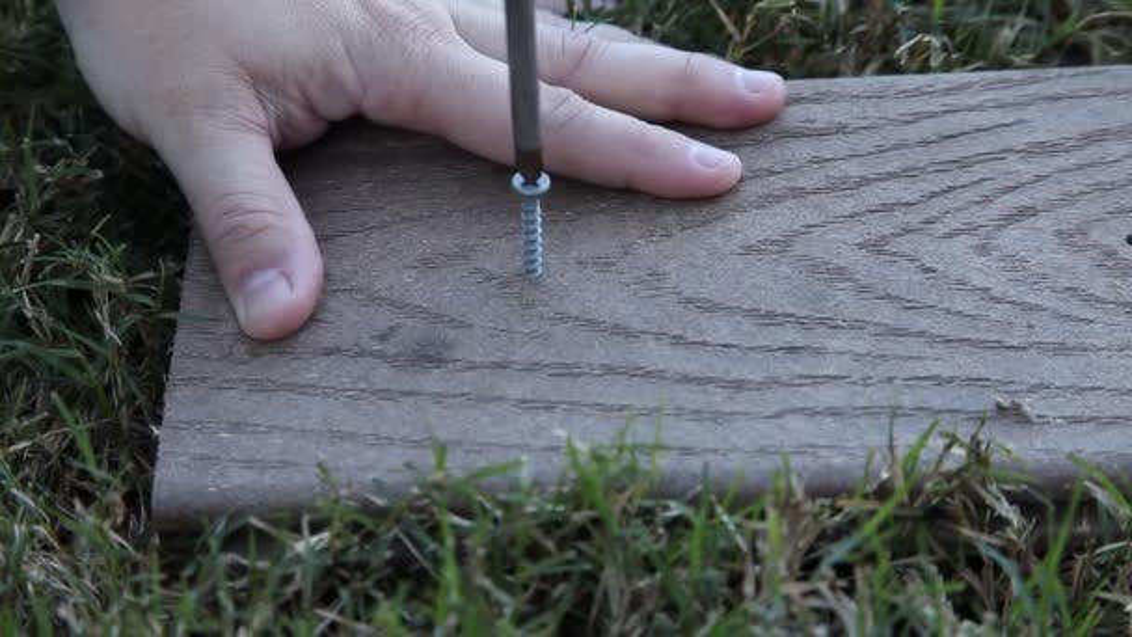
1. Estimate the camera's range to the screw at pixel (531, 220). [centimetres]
53.8
